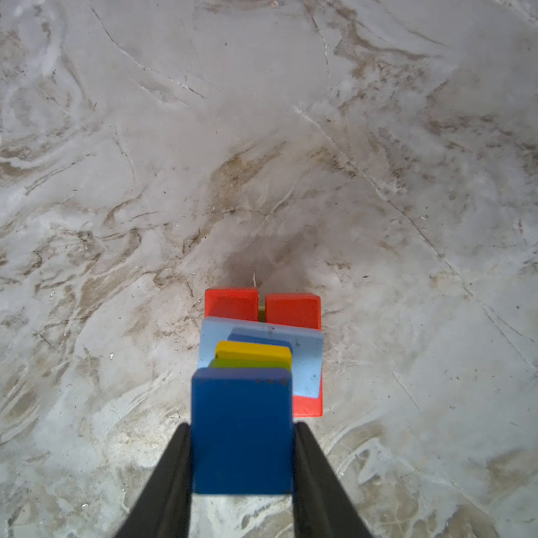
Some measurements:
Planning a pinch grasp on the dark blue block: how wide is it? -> 0.030 m
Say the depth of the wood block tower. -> 0.122 m
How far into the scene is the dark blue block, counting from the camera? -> 0.087 m
